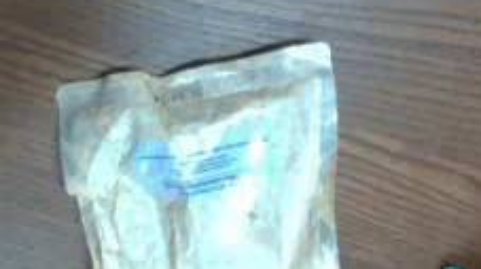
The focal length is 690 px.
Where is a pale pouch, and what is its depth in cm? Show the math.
Position in the image: (200, 147)
Edge pixels: (93, 265), (335, 237)
Size in pixels = sqrt((335 - 93)^2 + (265 - 237)^2) = 244 px
True size: about 13.5 cm
Depth = focal length * true size / size in pixels = 690 * 13.5 / 244 = 38.2 cm
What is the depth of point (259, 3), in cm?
37.9
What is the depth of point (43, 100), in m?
0.38
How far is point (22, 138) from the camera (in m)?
0.38
